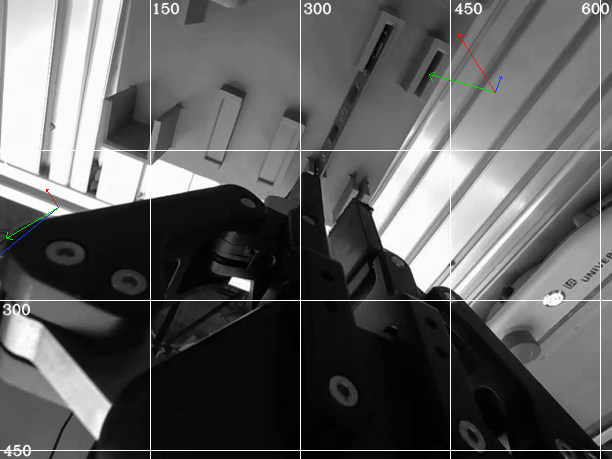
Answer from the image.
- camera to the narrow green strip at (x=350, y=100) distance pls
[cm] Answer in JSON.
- {"value_cm": 26.3}
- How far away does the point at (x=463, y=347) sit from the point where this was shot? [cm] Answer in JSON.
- {"value_cm": 10.8}
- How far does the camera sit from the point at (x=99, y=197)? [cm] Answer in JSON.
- {"value_cm": 32.6}
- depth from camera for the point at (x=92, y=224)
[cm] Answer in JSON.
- {"value_cm": 8.0}
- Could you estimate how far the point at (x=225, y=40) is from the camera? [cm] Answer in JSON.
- {"value_cm": 25.1}
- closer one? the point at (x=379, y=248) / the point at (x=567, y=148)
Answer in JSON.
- {"value": "point at (x=379, y=248)"}
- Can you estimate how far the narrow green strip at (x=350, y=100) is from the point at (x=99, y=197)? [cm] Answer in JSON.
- {"value_cm": 22.7}
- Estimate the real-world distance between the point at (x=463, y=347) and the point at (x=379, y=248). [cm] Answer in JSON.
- {"value_cm": 4.2}
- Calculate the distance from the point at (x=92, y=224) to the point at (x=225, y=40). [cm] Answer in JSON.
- {"value_cm": 21.1}
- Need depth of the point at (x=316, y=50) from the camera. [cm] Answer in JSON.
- {"value_cm": 25.2}
